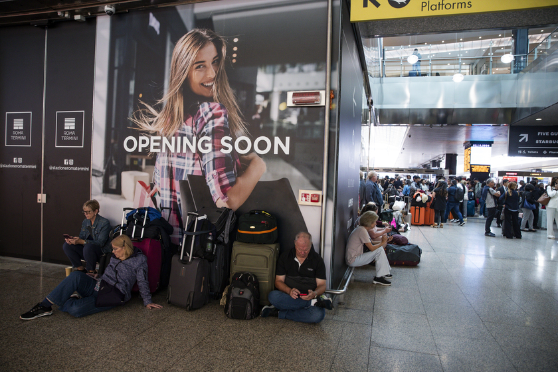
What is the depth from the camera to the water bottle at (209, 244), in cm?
374.8
